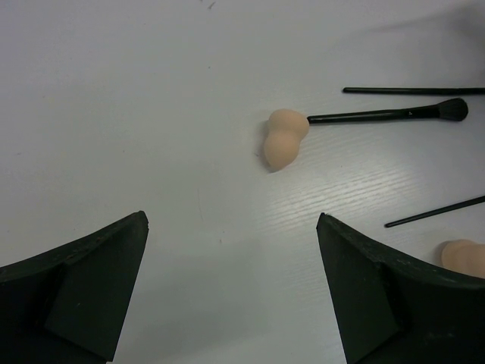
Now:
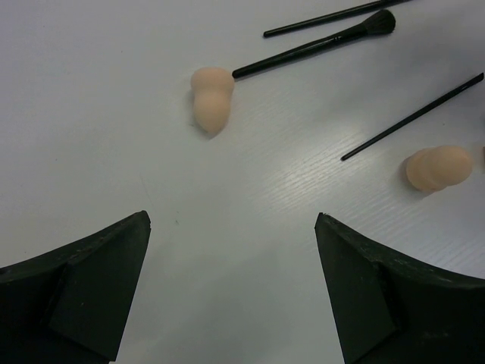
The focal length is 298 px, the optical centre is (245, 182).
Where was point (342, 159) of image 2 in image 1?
[385, 226]
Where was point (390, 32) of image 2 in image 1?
[459, 121]
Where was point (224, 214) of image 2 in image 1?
[266, 245]
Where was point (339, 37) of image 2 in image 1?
[412, 112]
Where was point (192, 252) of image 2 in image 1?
[228, 273]
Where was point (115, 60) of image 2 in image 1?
[203, 74]
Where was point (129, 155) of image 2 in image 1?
[193, 166]
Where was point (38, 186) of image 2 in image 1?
[103, 170]
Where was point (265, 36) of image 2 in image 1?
[345, 91]
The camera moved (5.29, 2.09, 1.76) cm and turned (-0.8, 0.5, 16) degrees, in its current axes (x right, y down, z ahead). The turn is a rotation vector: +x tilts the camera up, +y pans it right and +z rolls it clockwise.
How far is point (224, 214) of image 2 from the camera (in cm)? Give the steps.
In image 1: (266, 245)
Lens distortion: small
Without the rotation = (266, 245) rotated by (0.8, -0.5, -16) degrees = (279, 233)
Shift in x = 279 − 224 = 55 px
Pixels from centre = 279 − 245 = 34 px
Depth = (focal length × move right − pixels from centre × move ahead) / shift = (298 × 5.29 − 34 × 1.76) / 55 = (1576.42 − 59.84) / 55 = 1516.58 / 55 = 27.6 cm
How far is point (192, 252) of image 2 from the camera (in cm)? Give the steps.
In image 1: (228, 273)
Lens distortion: small
Without the rotation = (228, 273) rotated by (0.8, -0.5, -16) degrees = (251, 270)
Shift in x = 251 − 192 = 59 px
Pixels from centre = 251 − 245 = 6 px
Depth = (focal length × move right − pixels from centre × move ahead) / shift = (298 × 5.29 − 6 × 1.76) / 59 = (1576.42 − 10.56) / 59 = 1565.86 / 59 = 26.5 cm
